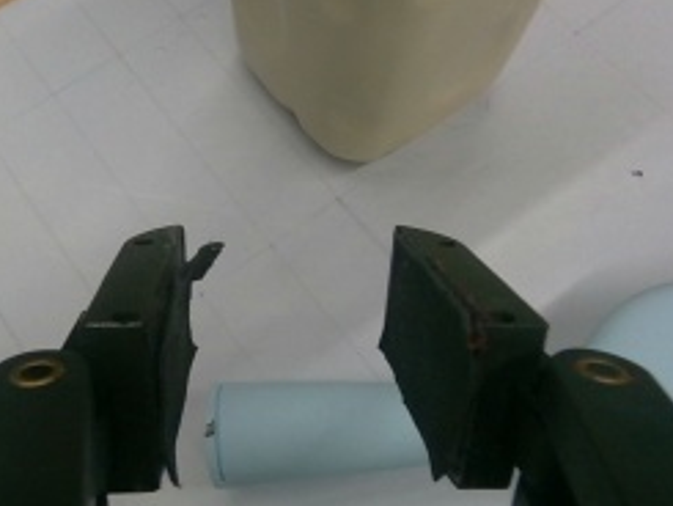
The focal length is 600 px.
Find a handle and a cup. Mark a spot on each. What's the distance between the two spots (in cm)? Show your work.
Handle: at (300, 433), depth ≈ 16.3 cm
Cup: at (383, 50), depth ≈ 15.7 cm
Difference across the image ≈ 10.4 cm
Depth difference = 16.3 - 15.7 = 0.6 cm
Straight-line distance = √(difference across the image² + depth difference²) = √(10.4² + 0.6²) = 10.4 cm
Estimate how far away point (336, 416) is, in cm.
16.4
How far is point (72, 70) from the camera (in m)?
0.24
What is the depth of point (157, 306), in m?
0.09
